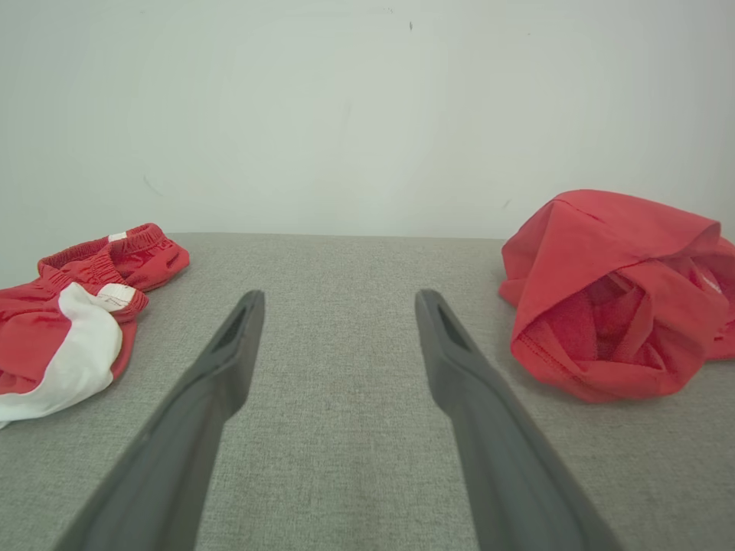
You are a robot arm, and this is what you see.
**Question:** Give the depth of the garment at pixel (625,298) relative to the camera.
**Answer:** 0.236 meters

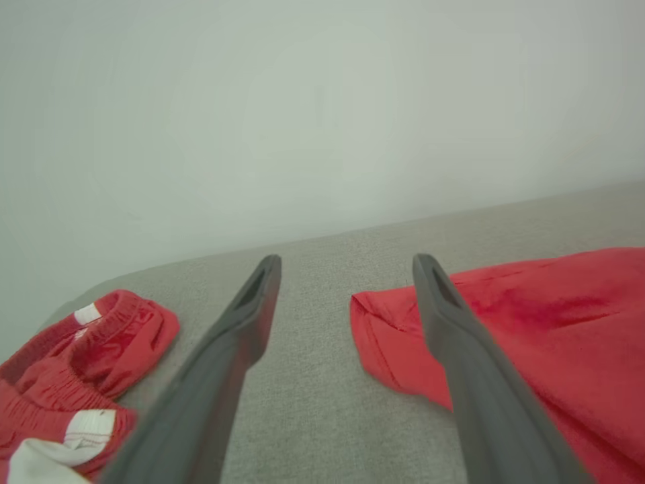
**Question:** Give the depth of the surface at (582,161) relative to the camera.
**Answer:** 0.517 meters

